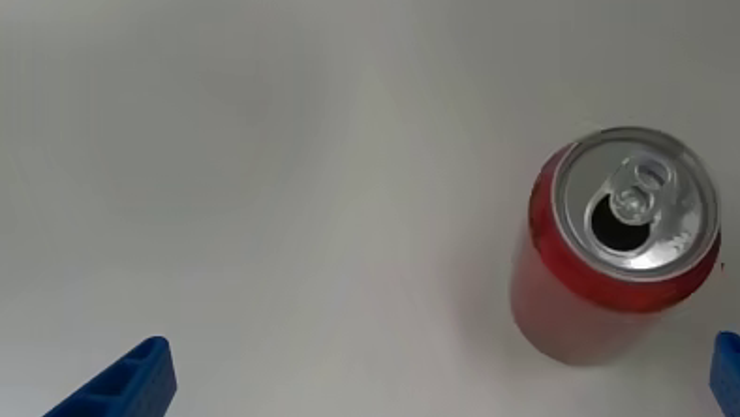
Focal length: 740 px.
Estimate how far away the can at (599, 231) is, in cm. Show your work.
Actual span ≈ 6.1 cm
Opposite edges: (545, 164), (663, 310)
Span in the image = √((663 - 545)² + (310 - 164)²) = 188 px
Distance from the camera = focal length · actual span / span in the image = 740 · 6.1 / 188 = 24.0 cm
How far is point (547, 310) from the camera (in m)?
0.281
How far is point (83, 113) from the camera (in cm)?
39.7
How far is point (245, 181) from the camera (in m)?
0.380
